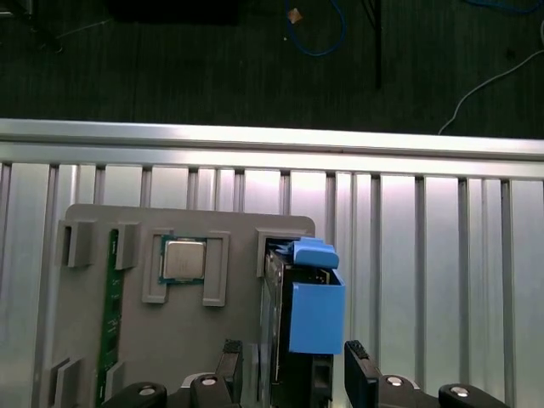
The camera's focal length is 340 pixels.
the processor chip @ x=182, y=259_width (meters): 0.03
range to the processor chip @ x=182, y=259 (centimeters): 26
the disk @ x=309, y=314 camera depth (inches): 5
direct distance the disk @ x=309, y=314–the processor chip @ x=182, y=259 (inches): 6
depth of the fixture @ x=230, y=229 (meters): 0.28
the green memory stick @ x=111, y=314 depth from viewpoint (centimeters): 25
